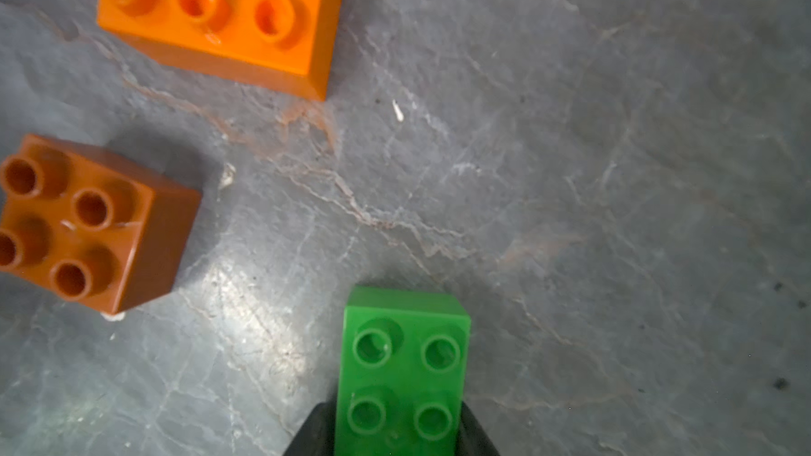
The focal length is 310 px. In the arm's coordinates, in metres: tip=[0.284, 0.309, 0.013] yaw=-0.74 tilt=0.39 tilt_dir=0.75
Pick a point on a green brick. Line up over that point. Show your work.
Green brick: pixel (406, 349)
Spot straight below the gripper: (391, 417)
Offset right in the picture ≈ 0.003 m
Offset up in the picture ≈ 0.027 m
Picture right, in the arm's axes = (cos(yaw), sin(yaw)) = (cos(-0.74), sin(-0.74)) = (0.738, -0.674)
Picture up, in the arm's axes = (-sin(yaw), cos(yaw)) = (0.674, 0.738)
Move = offset right · picture right + offset up · picture up = 0.003 · (0.738, -0.674) + 0.027 · (0.674, 0.738) = (0.020, 0.018) m
New position = tip + move = (0.284, 0.309) + (0.020, 0.018) = (0.304, 0.327) m
Distance to move = √(0.020² + 0.018²) = 0.027 m
Lined up before the move (within 0.02 m)? 0.027 ≥ 0.02, so no
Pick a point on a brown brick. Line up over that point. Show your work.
Brown brick: pixel (90, 224)
Spot straight below the gripper: (391, 417)
Offset right in the picture ≈ -0.069 m
Offset up in the picture ≈ 0.056 m
Picture right, in the arm's axes = (cos(yaw), sin(yaw)) = (cos(-0.74), sin(-0.74)) = (0.738, -0.674)
Picture up, in the arm's axes = (-sin(yaw), cos(yaw)) = (0.674, 0.738)
Move = offset right · picture right + offset up · picture up = -0.069 · (0.738, -0.674) + 0.056 · (0.674, 0.738) = (-0.013, 0.088) m
New position = tip + move = (0.284, 0.309) + (-0.013, 0.088) = (0.271, 0.397) m
Distance to move = √((-0.013)² + 0.088²) = 0.089 m
Lined up before the move (within 0.02 m)? 0.089 ≥ 0.02, so no
